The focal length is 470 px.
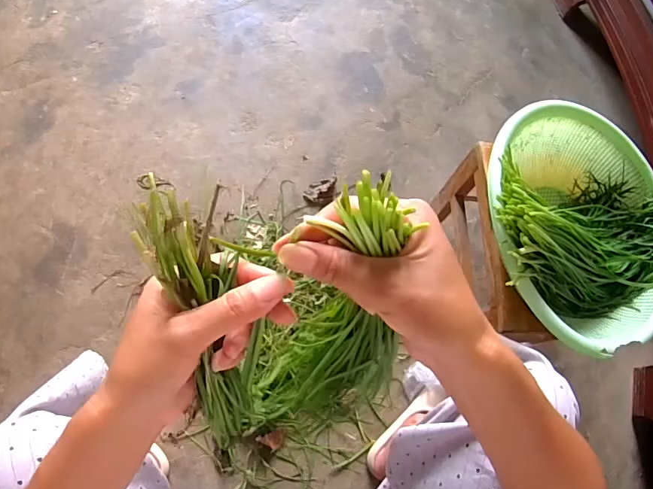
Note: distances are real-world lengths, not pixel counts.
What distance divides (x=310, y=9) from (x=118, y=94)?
0.50 metres

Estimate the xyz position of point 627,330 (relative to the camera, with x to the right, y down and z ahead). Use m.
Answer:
(0.403, 0.093, 0.507)

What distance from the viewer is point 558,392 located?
0.37 meters

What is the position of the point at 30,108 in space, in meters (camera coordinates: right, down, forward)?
(-0.655, -0.337, 0.878)

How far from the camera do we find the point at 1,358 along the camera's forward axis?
72.3cm

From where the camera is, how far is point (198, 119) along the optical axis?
913 millimetres

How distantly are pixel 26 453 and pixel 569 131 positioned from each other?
2.476 ft

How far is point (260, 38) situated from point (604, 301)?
86.4cm

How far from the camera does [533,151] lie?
24.47 inches

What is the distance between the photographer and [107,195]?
0.85m

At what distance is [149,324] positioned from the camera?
24.3cm

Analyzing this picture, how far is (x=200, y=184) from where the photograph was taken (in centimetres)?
86.4

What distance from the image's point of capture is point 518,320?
0.57m

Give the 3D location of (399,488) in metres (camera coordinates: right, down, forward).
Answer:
(0.103, 0.287, 0.503)

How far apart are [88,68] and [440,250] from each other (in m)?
0.99

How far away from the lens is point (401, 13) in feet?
3.50

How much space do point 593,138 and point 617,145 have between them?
4.1cm
